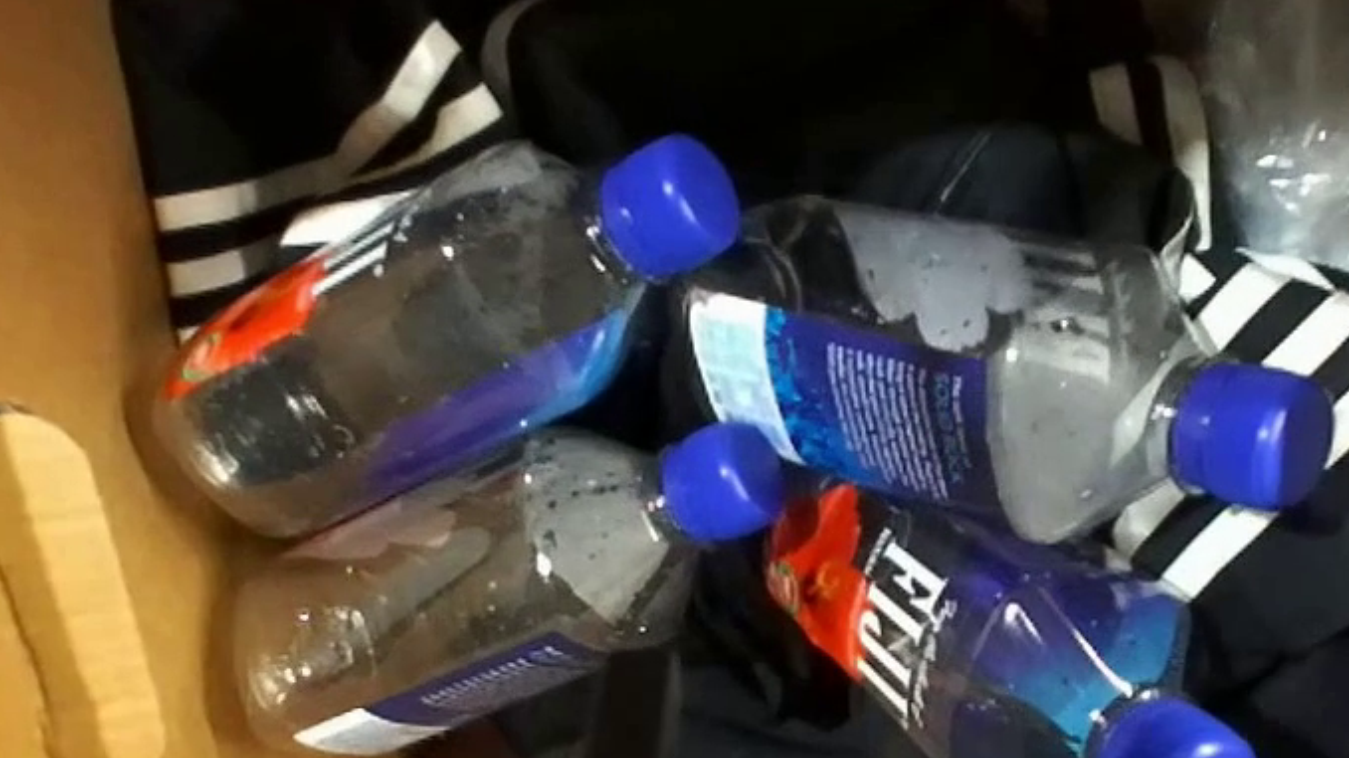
the bottle at (426, 343) span across:
6.6 cm
the blue cap at (665, 189) width (real):
3.3 cm
dist the bottle at (426, 343) to the blue cap at (665, 189):
7.4 cm
